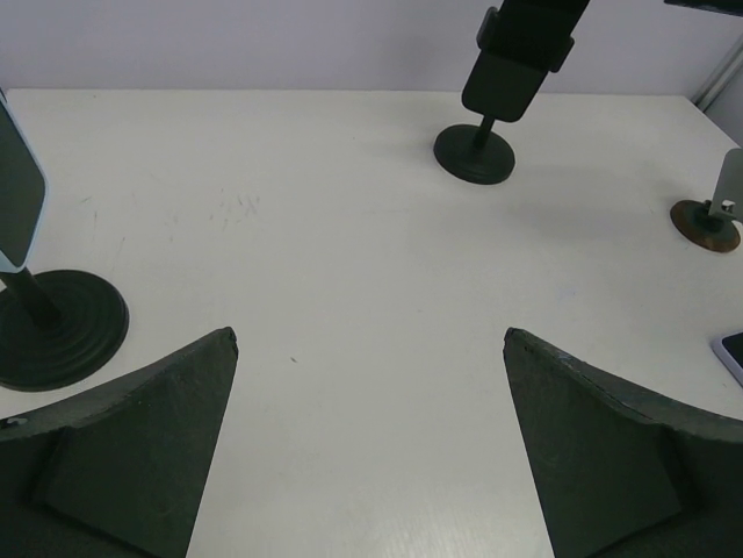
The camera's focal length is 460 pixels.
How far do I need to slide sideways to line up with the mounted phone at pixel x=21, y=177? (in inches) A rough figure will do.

9 in left, approximately.

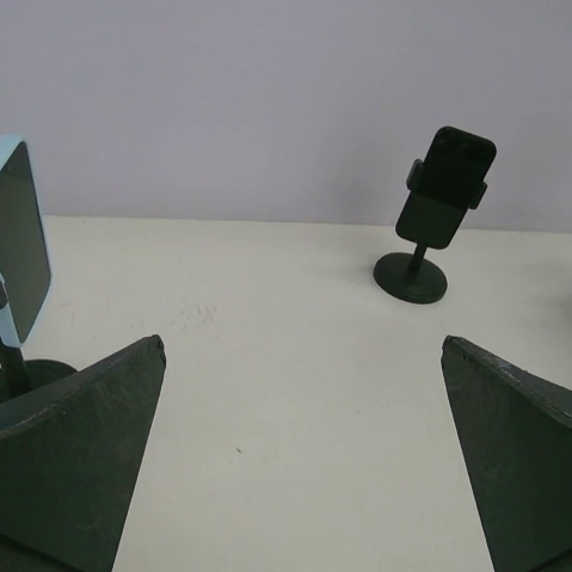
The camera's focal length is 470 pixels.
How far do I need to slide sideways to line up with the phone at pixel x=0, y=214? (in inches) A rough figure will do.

7 in left, approximately.

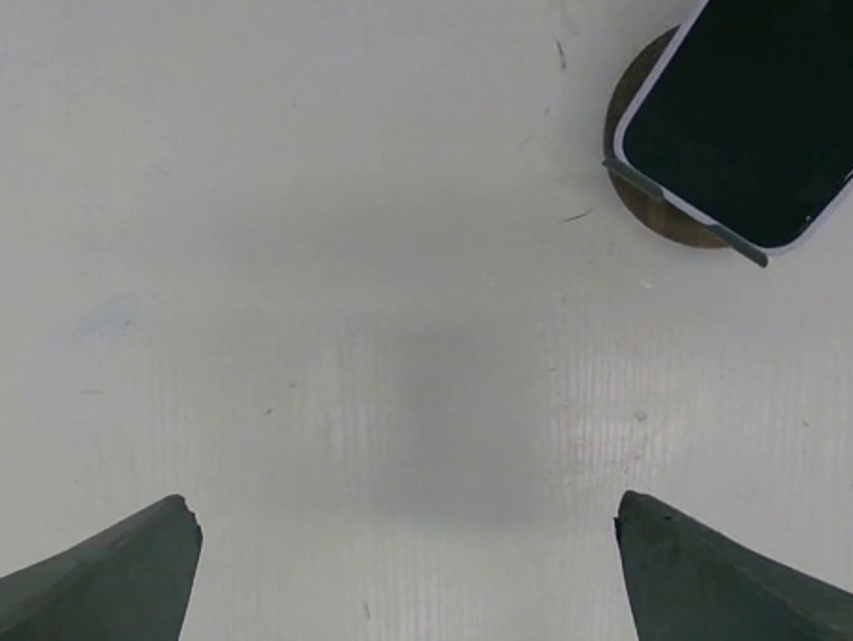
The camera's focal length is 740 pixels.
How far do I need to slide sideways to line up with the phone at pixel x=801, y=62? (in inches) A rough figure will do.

5 in right, approximately.

